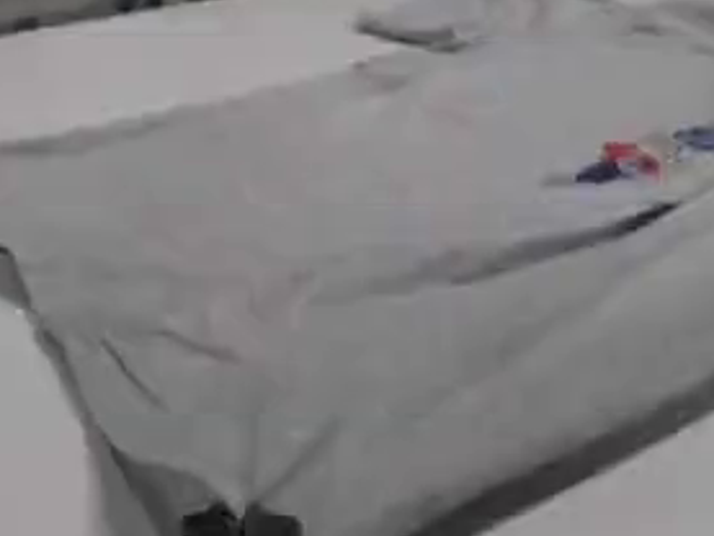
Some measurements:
How far does the T-shirt at (442, 251) lie from the point of view of this shot?
Answer: approx. 37.7 cm
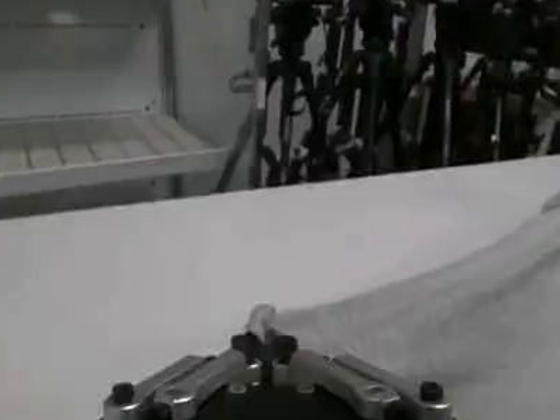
How far does the surface at (98, 214) lie from the point of view of this shot?
Answer: approx. 49.2 cm
